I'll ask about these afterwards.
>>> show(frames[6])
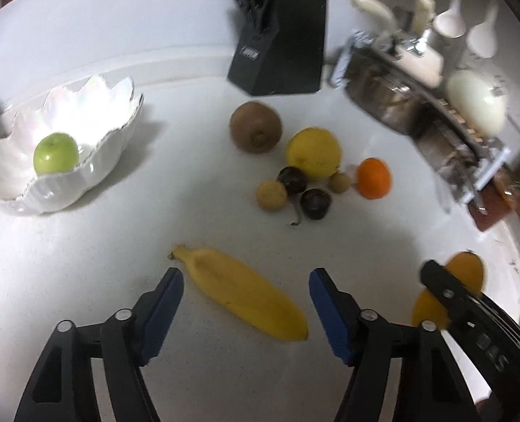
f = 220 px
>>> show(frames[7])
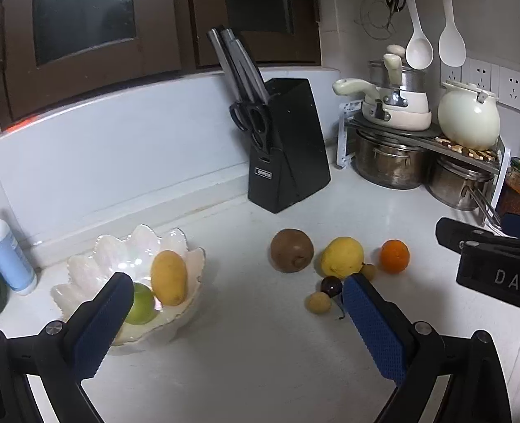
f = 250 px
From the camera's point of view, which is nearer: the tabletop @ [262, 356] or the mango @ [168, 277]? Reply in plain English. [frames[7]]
That would be the tabletop.
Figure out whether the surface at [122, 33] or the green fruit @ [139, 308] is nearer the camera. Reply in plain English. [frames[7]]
The green fruit @ [139, 308], it seems.
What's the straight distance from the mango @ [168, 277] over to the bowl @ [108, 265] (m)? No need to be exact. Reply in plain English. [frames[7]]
approx 0.11 m
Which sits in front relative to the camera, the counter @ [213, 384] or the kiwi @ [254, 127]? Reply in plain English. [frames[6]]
The counter.
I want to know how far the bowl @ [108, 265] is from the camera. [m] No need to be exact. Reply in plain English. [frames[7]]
It's about 0.31 m away.
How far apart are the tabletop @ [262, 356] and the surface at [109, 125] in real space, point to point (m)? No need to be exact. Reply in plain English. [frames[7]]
Roughly 0.39 m in a straight line.
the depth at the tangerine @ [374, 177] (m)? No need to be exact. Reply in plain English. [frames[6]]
I'd say 0.22 m.
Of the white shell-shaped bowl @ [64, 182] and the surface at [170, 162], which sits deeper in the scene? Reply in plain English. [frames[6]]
Probably the surface at [170, 162].
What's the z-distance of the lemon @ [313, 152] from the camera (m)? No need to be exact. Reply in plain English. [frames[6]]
It's 0.20 m away.
